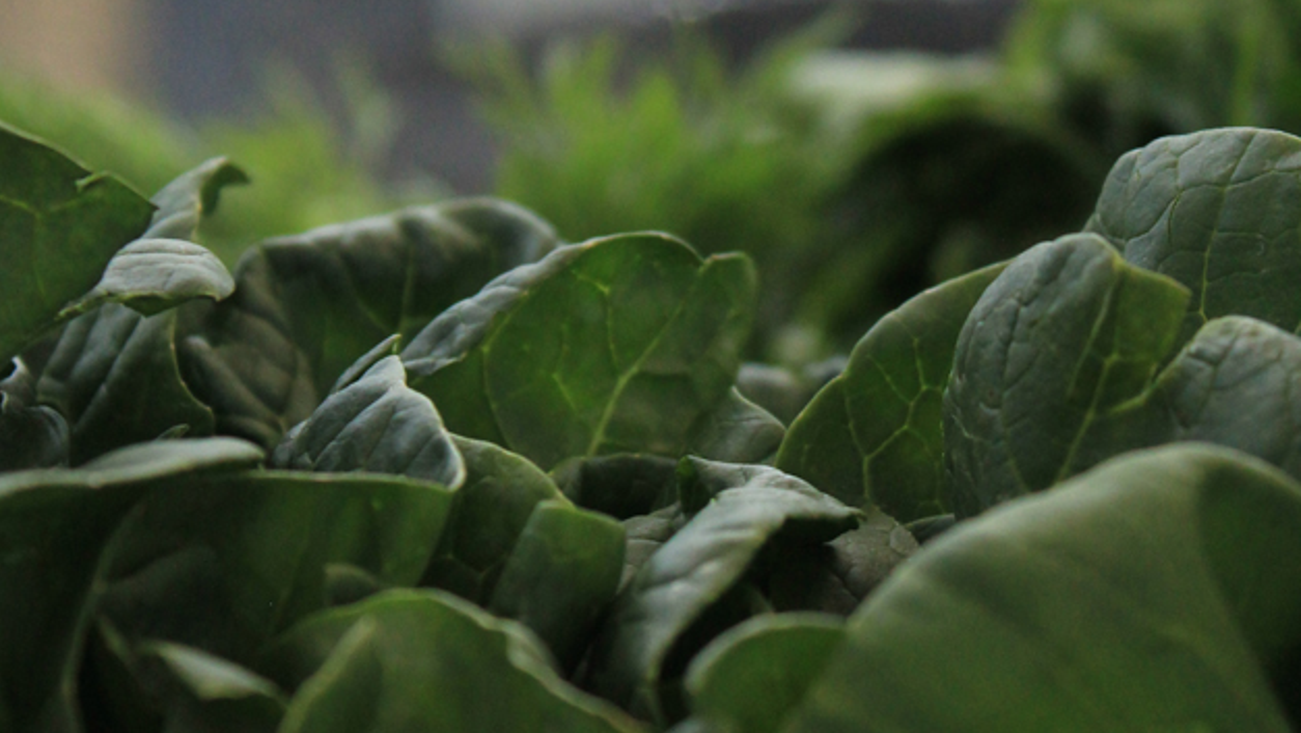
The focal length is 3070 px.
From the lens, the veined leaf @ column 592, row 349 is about 542 mm away.
